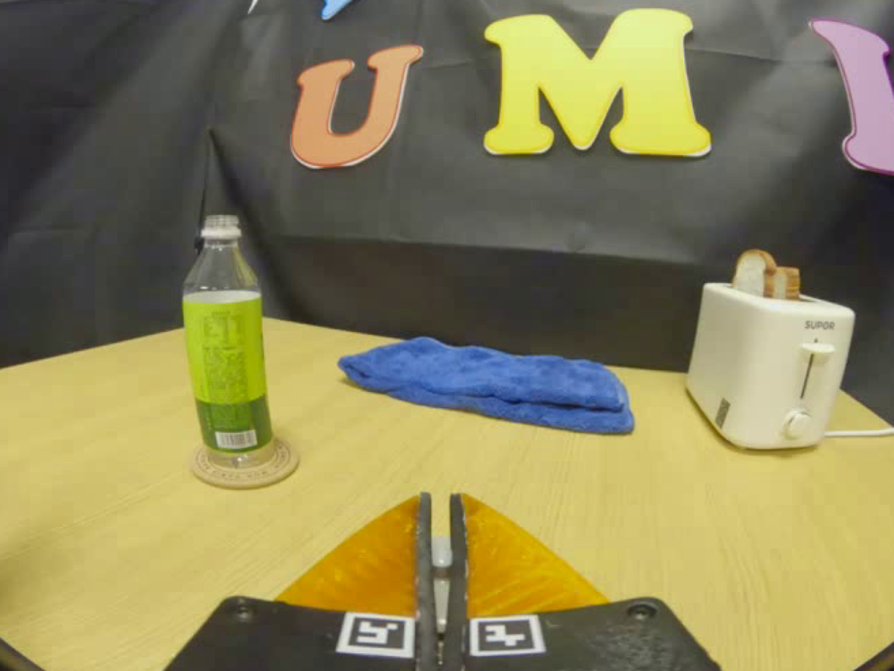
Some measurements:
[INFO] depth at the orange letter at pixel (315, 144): 80 centimeters
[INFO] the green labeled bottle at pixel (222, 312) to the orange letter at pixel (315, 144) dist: 66 centimeters
